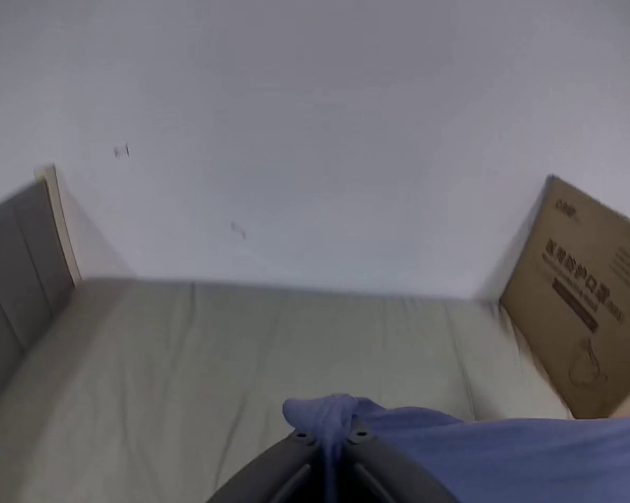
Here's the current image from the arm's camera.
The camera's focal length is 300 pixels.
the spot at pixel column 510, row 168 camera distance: 75.2 cm
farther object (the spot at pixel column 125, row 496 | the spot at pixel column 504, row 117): The spot at pixel column 504, row 117
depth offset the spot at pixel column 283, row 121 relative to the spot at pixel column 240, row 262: -16.6 cm
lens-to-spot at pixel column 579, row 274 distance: 62.0 cm
